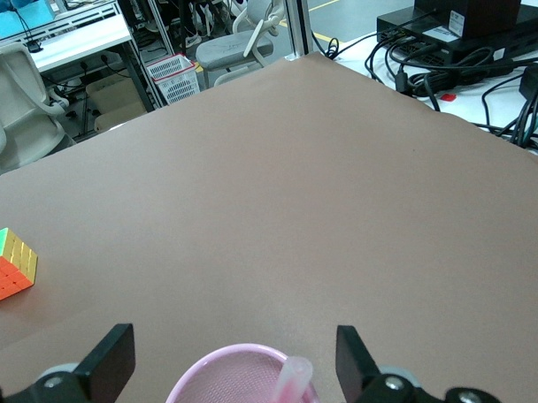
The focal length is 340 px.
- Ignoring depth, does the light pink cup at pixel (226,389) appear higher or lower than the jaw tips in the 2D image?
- Lower
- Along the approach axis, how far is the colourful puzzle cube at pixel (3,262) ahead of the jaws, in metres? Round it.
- 0.24 m
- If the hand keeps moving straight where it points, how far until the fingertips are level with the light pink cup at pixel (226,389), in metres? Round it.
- 0.06 m
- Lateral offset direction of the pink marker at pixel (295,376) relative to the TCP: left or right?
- Right
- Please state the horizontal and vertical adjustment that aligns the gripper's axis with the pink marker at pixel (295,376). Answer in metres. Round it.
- 0.03 m right / 0.02 m down
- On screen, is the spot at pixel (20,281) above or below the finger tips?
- Above
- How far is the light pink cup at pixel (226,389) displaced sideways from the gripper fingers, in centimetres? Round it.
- 1 cm left
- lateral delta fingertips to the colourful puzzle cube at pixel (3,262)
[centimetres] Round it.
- 30 cm left
